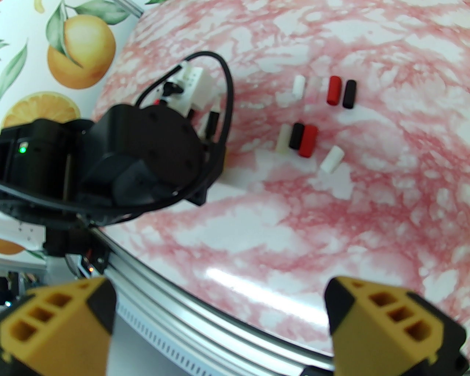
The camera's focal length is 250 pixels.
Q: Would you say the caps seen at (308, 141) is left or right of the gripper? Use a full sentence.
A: Measured against the claw, the caps seen at (308, 141) lie right.
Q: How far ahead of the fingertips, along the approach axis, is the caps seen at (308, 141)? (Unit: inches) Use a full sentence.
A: Projected onto the approach axis, the distance from the fingertips to the caps seen at (308, 141) comes to 7.9 inches.
